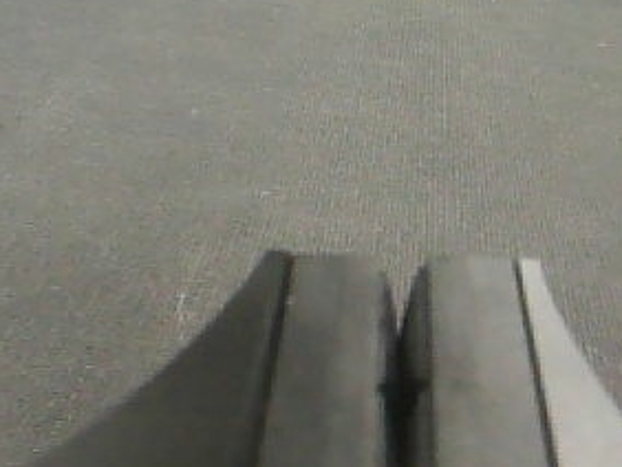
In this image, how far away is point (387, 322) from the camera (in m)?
0.10

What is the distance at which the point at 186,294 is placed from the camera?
15.31 inches

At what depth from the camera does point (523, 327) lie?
10.2cm

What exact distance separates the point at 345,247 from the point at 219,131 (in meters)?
0.12

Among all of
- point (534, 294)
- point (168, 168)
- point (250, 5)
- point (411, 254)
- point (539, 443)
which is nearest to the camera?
point (539, 443)

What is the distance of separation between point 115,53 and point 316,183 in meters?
0.18

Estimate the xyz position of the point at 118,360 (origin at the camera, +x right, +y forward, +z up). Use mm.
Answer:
(-60, 351, -39)

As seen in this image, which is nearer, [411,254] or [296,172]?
[411,254]

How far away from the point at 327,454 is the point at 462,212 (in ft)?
1.27

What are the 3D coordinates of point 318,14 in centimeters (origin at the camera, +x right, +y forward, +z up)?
(0.4, 68.9, 14.1)

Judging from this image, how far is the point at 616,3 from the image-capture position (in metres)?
0.78

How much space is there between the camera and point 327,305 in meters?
0.11

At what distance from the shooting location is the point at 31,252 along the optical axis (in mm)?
405

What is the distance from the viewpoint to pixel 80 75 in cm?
56.6

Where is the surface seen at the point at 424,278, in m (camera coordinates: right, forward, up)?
(0.012, 0.114, -0.005)

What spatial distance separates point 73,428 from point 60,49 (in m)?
0.32

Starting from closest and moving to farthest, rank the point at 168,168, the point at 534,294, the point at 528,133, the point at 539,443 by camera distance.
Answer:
the point at 539,443 → the point at 534,294 → the point at 168,168 → the point at 528,133

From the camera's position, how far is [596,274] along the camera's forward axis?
1.403 ft

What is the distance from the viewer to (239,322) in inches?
4.26

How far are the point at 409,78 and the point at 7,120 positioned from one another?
219mm

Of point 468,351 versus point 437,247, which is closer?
point 468,351

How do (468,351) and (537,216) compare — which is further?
(537,216)
